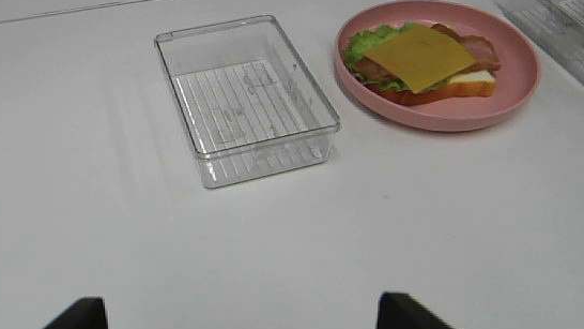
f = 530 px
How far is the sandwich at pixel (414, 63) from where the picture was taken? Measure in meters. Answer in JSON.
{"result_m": 0.543}
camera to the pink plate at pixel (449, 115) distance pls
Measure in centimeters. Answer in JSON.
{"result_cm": 53.4}
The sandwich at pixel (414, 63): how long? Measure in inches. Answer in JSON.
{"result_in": 6.1}
